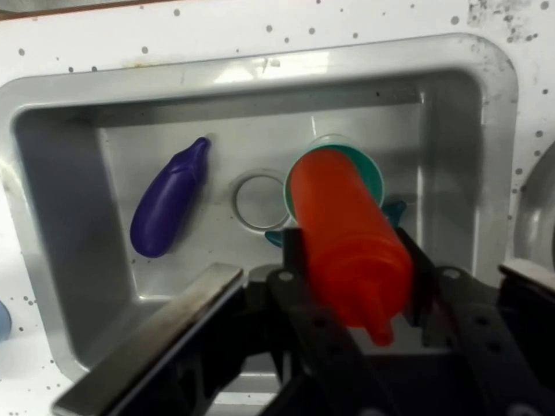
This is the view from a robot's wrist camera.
### In a depth map from this camera where larger values mean farther, would the red sauce bottle @ <350, 225> have a smaller value than the purple eggplant?
yes

### When passing the red sauce bottle @ <350, 225> over to the purple eggplant, does the object travel leftward in the photo?
yes

### Suppose a robot drags the purple eggplant a little to the left. Relative to the image, is that away from the centre or toward the centre?
away from the centre

